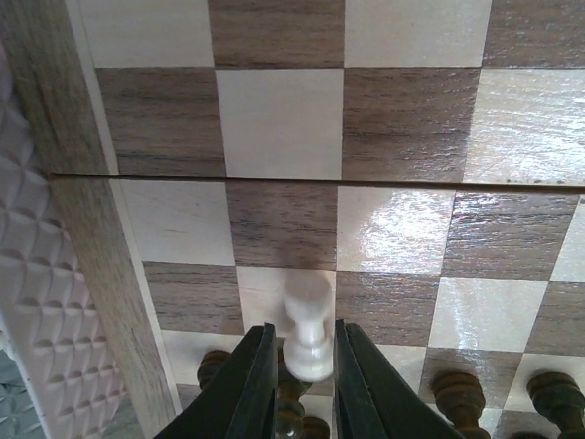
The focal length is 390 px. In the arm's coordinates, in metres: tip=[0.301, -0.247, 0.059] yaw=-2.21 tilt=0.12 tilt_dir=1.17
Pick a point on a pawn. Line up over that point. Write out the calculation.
Pawn: at (307, 299)
Where the gripper would land: (313, 295)
Offset right in the image ~ -0.002 m
Offset up in the image ~ -0.001 m
Image right, in the arm's axes = (cos(yaw), sin(yaw)) = (cos(-2.21), sin(-2.21)) = (-0.597, -0.803)
Image up, in the arm's axes = (-sin(yaw), cos(yaw)) = (0.803, -0.597)
Move = offset right * image right + offset up * image up = -0.002 * (-0.597, -0.803) + (-0.001) * (0.803, -0.597) = (0.000, 0.002) m
New position = tip + move = (0.301, -0.247) + (0.000, 0.002) = (0.301, -0.245) m
Distance to move = sqrt(0.000**2 + 0.002**2) = 0.002 m
Already lined up (within 0.02 m)? 0.002 < 0.02, so yes
